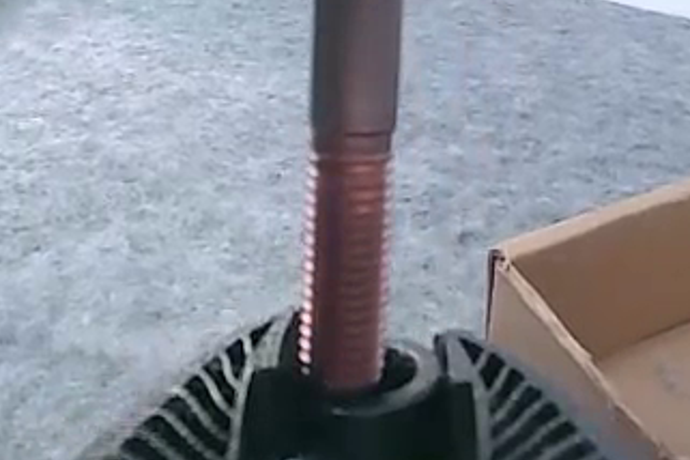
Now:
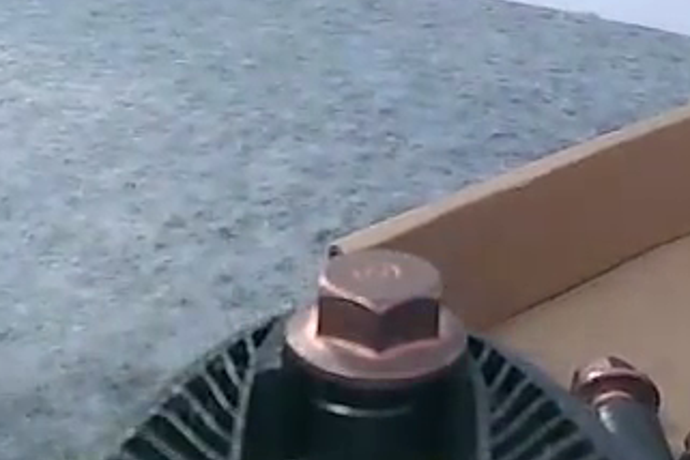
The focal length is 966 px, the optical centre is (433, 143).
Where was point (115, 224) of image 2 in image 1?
[261, 213]
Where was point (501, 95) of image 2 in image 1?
[640, 105]
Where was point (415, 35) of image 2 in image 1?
[550, 40]
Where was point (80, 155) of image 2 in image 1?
[227, 144]
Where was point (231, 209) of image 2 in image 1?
hidden
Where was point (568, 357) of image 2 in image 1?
out of view
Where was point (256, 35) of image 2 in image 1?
hidden
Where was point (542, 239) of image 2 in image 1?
out of view
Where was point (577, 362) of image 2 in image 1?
out of view
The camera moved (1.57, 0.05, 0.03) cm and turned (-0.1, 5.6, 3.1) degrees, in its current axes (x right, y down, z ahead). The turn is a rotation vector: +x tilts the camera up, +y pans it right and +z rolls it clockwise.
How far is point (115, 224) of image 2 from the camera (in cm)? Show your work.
In image 1: (261, 213)
Lens distortion: small
With the camera's turn undone = (261, 213) rotated by (0.1, -5.6, -3.1) degrees = (166, 225)
Parallax in x = 166 - 115 = 51 px
Pixels from centre = 166 - 433 = -267 px
Depth = (focal length · move right - pixels from centre · move ahead) / parallax = (966 · 1.57 - (-267) · 0.03) / 51 = (1516.62 - (-8.01)) / 51 = 1524.63 / 51 = 29.9 cm
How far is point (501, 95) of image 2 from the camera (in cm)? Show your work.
In image 1: (640, 105)
Lens distortion: small
With the camera's turn undone = (640, 105) rotated by (0.1, -5.6, -3.1) degrees = (541, 95)
Parallax in x = 541 - 501 = 40 px
Pixels from centre = 541 - 433 = 108 px
Depth = (focal length · move right - pixels from centre · move ahead) / parallax = (966 · 1.57 - 108 · 0.03) / 40 = (1516.62 - 3.24) / 40 = 1513.38 / 40 = 37.8 cm
